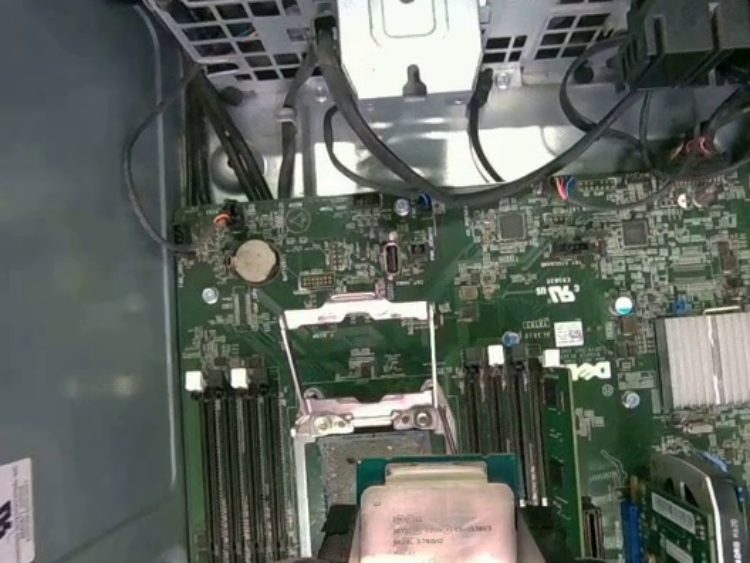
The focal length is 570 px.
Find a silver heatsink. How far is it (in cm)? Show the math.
Pixel: (713, 354)
Endpoints: (709, 314), (716, 405)
Span in pixels = √((716 - 709)² + (405 - 314)²) = 91 px
True span ≈ 4.1 cm
Distance from the camera = focal length × true span / span in pixels = 570 × 4.1 / 91 = 25.7 cm
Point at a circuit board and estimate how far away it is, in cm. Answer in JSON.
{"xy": [540, 279], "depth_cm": 26.7}
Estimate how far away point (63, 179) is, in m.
0.187
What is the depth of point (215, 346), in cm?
26.7
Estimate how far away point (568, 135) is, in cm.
28.5
